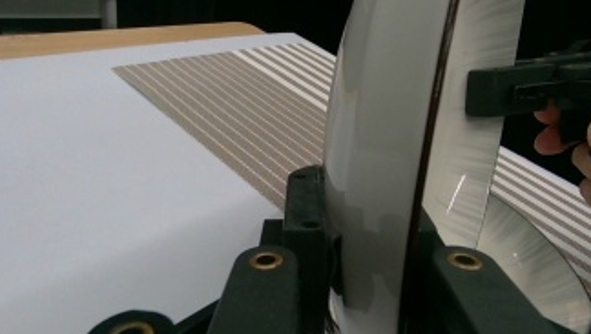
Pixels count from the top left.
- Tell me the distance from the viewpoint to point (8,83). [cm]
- 33.0 cm.
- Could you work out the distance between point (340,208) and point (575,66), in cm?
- 17.8 cm.
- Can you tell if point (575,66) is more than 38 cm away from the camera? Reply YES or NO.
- NO.
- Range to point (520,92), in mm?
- 192 mm.
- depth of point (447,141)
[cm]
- 20.4 cm.
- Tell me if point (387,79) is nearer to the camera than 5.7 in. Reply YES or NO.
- YES.
